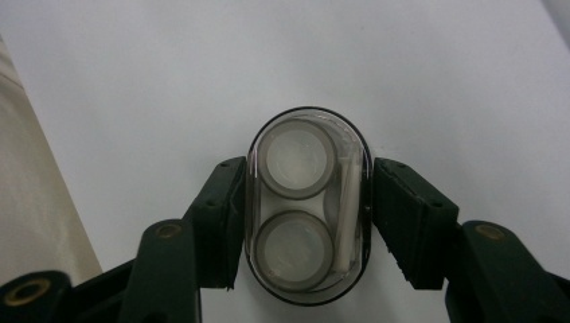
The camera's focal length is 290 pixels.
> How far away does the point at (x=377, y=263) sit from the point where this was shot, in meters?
About 0.110 meters
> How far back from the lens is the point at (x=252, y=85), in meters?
About 0.116 meters
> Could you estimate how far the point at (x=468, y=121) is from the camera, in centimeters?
About 11.1 centimeters
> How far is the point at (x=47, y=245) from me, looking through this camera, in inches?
About 5.1 inches
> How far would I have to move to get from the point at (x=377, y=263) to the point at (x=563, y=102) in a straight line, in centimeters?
About 9.3 centimeters
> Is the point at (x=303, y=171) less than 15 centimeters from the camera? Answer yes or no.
Yes
